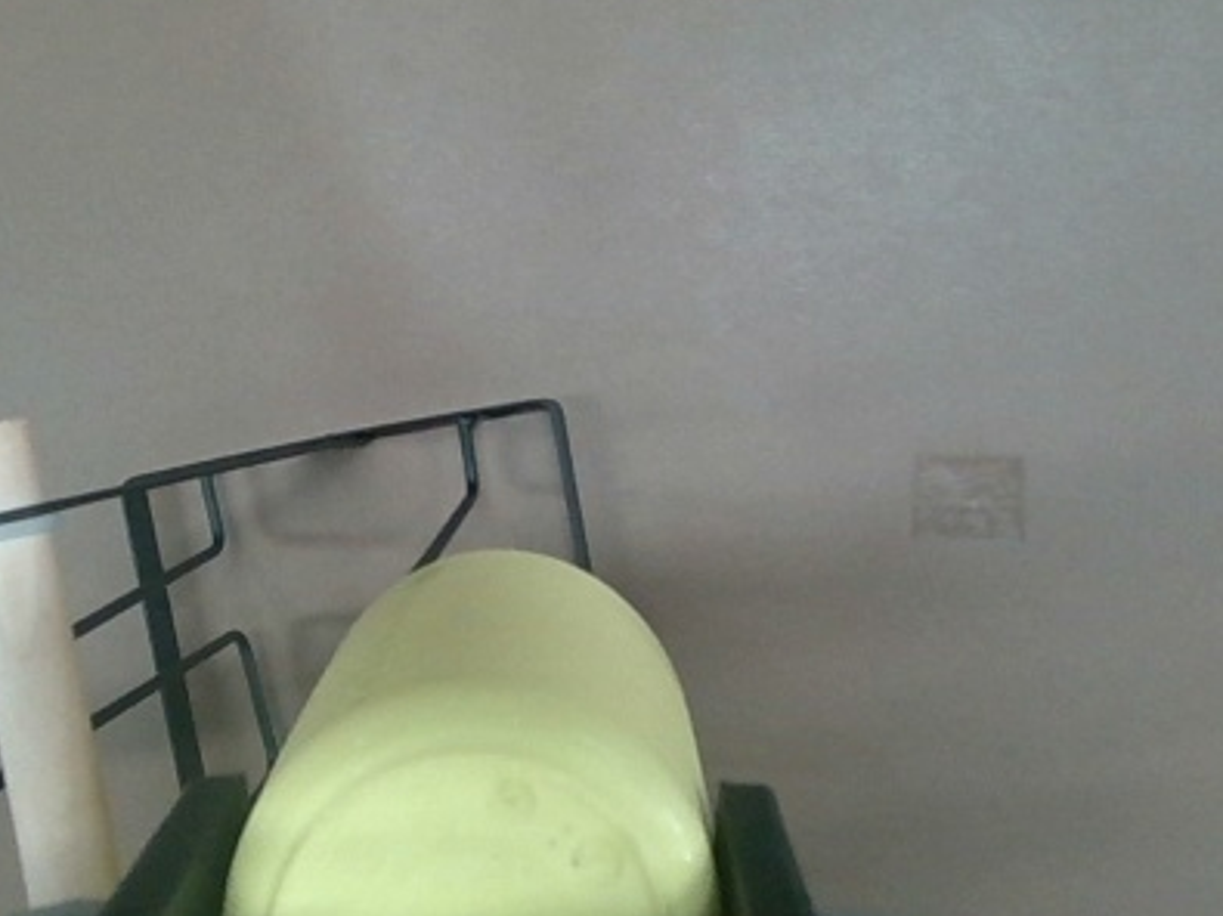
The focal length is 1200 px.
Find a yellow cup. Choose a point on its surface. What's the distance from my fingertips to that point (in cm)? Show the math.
Where the fingertips would meet: pixel (489, 840), depth ≈ 16.4 cm
Yellow cup: pixel (475, 908), depth ≈ 13.7 cm
Ahead = object depth − fingertip depth = 13.7 − 16.4 = -2.7 cm
Right of the fingertips ≈ 0.0 cm
Down from the fingertips ≈ -0.2 cm
Straight-line distance = √(ahead² + right² + down²) = √((-2.7)² + 0.0² + (-0.2)²) = 2.7 cm
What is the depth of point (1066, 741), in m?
0.33
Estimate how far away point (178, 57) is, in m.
0.35
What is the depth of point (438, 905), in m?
0.14
